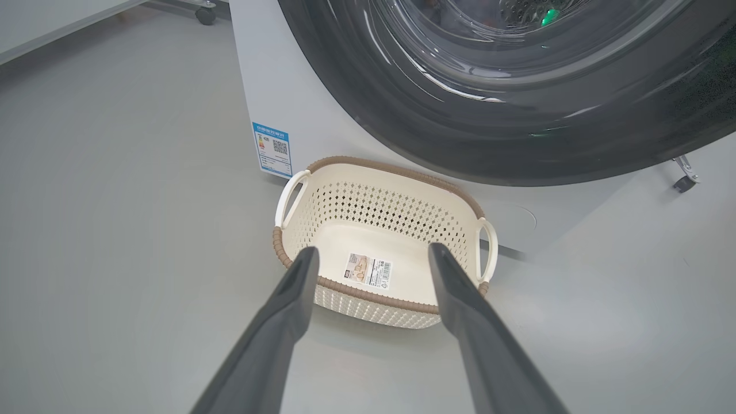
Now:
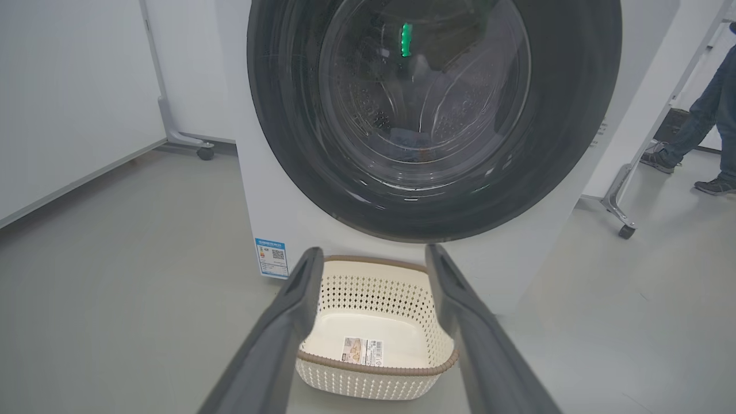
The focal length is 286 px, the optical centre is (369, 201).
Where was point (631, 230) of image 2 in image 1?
[691, 183]
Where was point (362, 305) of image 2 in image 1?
[373, 220]
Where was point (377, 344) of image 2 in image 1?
[385, 265]
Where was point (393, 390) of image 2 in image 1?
[398, 319]
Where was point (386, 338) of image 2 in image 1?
[396, 261]
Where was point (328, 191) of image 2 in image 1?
[351, 65]
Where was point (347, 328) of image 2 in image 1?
[352, 243]
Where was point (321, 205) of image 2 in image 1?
[338, 86]
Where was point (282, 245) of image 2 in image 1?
[285, 135]
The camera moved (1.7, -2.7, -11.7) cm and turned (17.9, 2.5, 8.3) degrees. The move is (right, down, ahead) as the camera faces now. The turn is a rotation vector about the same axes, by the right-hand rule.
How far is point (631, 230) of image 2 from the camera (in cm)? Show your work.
Same point in image 1: (691, 183)
Lens distortion: too large to triangulate
Depth ≈ 95.4 cm
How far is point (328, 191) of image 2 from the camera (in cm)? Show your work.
Same point in image 1: (351, 65)
Lens distortion: small
With the camera's turn undone = (351, 65) rotated by (-17.9, -2.5, -8.3) degrees = (329, 167)
Disparity in y = 167 - 191 = -24 px
Pixels from centre = 167 - 201 = -34 px
Depth = (focal length × move down - pixels from centre × move ahead) / disparity = (286 × (-2.7) - (-34) × (-11.7)) / (-24) = (-772.2 - 397.8) / (-24) = -1170 / (-24) = 48.8 cm
